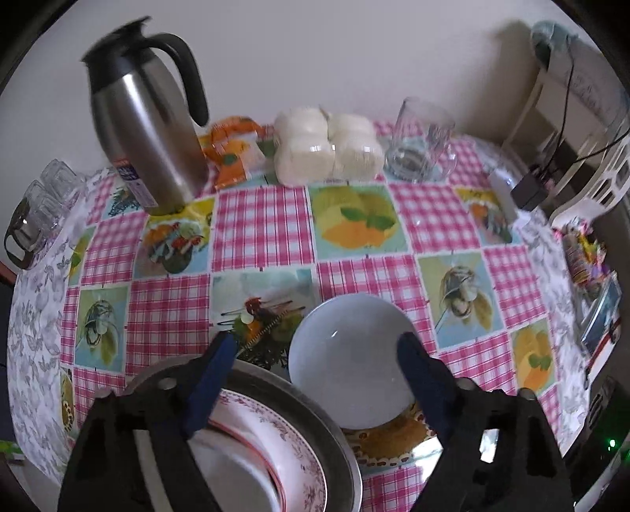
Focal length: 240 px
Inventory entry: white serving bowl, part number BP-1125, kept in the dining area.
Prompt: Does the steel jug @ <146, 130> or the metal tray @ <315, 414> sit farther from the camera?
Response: The farther one is the steel jug.

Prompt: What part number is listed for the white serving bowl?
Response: The listed part number is BP-1125.

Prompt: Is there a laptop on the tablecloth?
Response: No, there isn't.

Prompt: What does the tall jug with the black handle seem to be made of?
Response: Metal, with black plastic parts

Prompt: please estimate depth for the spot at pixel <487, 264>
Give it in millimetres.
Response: 281 millimetres.

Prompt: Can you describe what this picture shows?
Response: A robot gripper reaches over a table with a pink-checked, fruit-patterned cloth, holding a metal jug, an orange packet, a clear glass mug, a white bowl and a metal basin of dishes.

